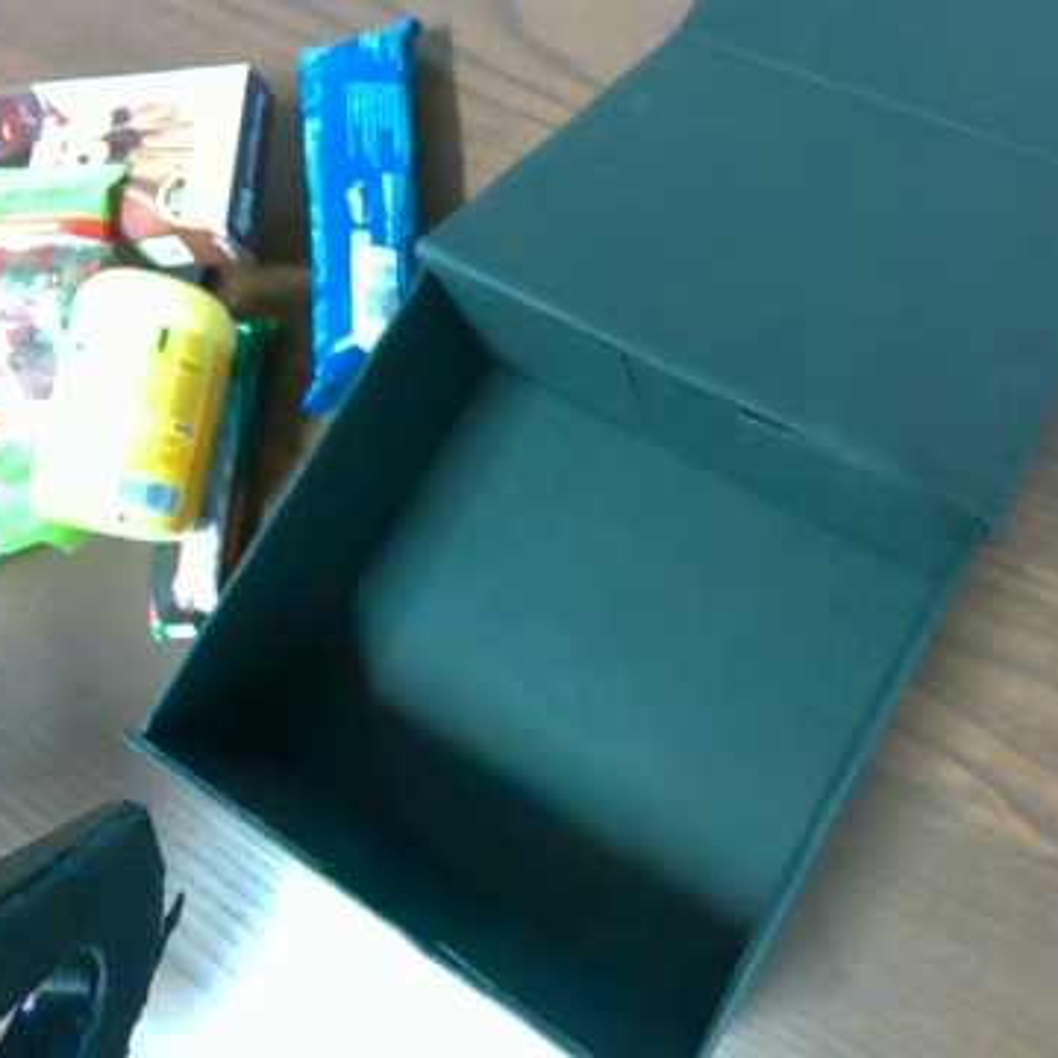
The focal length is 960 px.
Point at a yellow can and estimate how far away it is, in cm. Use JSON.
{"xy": [142, 371], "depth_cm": 33.5}
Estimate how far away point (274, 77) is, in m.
0.448
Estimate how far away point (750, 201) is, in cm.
34.2
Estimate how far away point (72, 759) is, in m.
0.384
